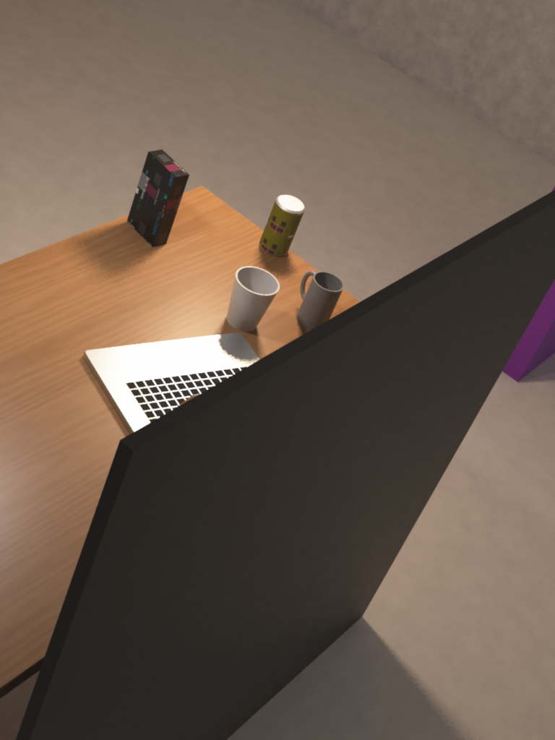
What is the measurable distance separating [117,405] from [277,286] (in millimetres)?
455

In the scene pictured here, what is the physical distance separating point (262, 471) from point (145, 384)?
61.5 cm

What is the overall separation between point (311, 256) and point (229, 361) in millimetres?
1862

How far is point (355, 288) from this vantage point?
426.1 centimetres

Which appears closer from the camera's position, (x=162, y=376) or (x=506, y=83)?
(x=162, y=376)

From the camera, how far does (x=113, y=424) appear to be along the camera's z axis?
7.485 ft

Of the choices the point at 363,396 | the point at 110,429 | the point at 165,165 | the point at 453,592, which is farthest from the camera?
the point at 453,592

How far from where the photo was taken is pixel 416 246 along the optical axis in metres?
4.590

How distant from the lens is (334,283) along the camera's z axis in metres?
2.682

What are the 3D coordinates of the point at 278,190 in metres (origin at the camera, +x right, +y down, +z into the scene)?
(0.004, -0.627, 4.574)

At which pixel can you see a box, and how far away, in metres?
(157, 197), 2.675 metres

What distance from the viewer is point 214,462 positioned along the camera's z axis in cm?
162.7

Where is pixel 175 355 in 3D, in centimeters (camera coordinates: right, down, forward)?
(-19.1, -2.6, 246.2)

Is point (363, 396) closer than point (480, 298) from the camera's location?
Yes

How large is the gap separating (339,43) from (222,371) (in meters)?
3.534

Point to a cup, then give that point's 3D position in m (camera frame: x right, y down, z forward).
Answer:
(251, 297), at (-0.051, -0.141, 2.542)

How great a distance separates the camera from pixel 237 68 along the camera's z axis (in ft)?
17.017

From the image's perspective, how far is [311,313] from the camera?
2665 millimetres

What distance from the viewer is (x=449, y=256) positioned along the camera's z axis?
1.925 m
